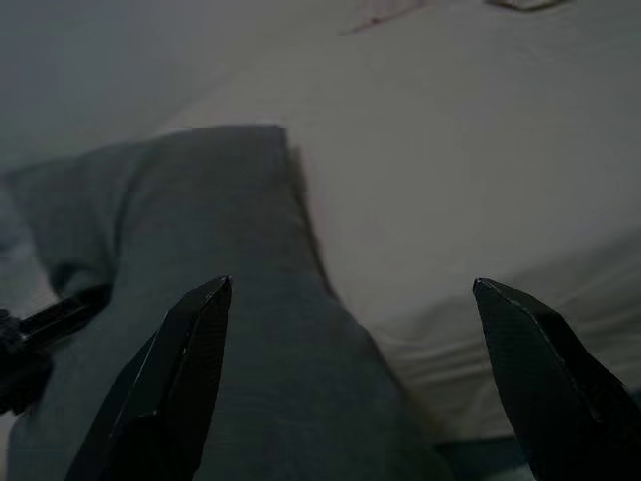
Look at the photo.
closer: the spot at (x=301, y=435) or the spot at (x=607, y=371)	the spot at (x=607, y=371)
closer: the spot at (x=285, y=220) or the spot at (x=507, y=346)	the spot at (x=507, y=346)
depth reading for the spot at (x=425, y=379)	32.3 cm
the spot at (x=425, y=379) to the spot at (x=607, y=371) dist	26.7 cm
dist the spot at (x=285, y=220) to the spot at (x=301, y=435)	21.7 cm
